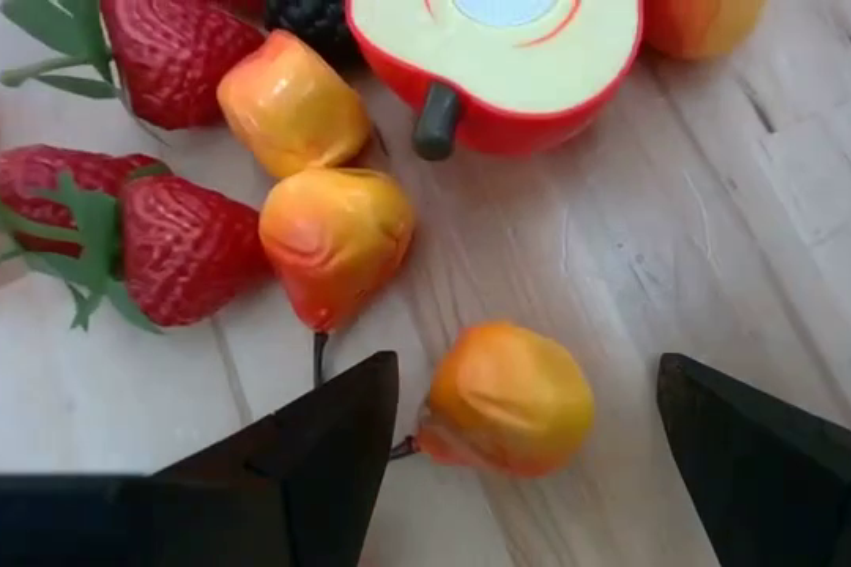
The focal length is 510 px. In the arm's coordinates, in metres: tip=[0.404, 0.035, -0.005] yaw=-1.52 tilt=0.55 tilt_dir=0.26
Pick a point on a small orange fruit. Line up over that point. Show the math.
Small orange fruit: pixel (505, 392)
Going straight down, the gripper lands at: (531, 373)
Gap right in the image ≈ -0.004 m
Gap up in the image ≈ -0.004 m
Image right, in the arm's axes = (cos(yaw), sin(yaw)) = (cos(-1.52), sin(-1.52)) = (0.051, -0.999)
Image up, in the arm's axes = (-sin(yaw), cos(yaw)) = (0.999, 0.051)
Move = gap right × image right + gap up × image up = -0.004 × (0.051, -0.999) + (-0.004) × (0.999, 0.051) = (-0.004, 0.004) m
Target = tip + move = (0.404, 0.035) + (-0.004, 0.004) = (0.400, 0.039) m
Distance to move = √((-0.004)² + 0.004²) = 0.006 m
Lined up to begin with (within 0.02 m)? 0.006 < 0.02, so yes
